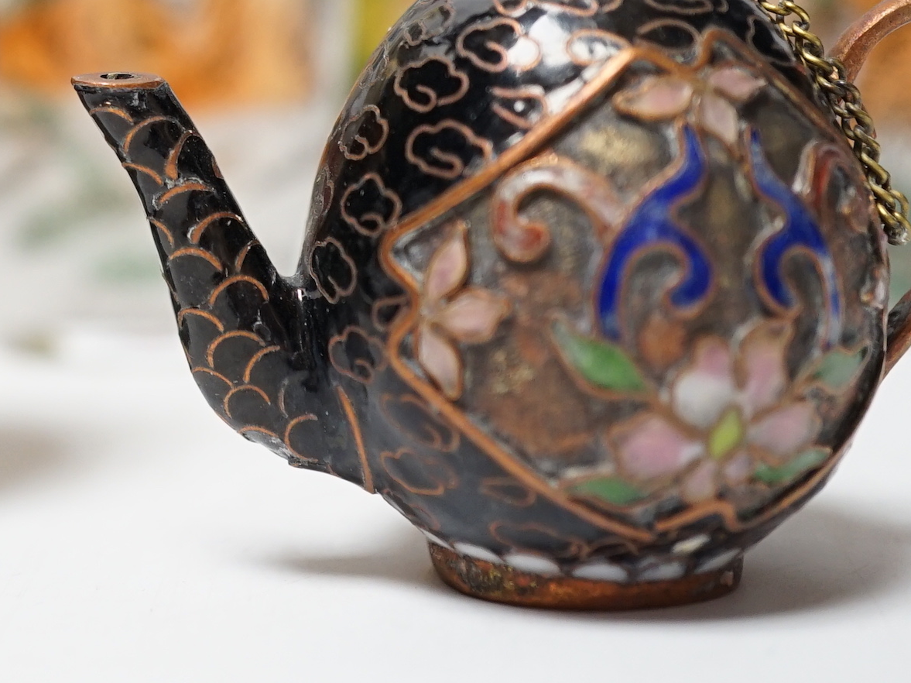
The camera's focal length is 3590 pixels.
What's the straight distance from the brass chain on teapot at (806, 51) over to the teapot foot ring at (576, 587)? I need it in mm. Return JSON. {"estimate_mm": 38}
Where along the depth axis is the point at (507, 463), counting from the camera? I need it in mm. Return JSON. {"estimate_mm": 223}
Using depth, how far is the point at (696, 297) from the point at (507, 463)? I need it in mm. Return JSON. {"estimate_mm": 16}
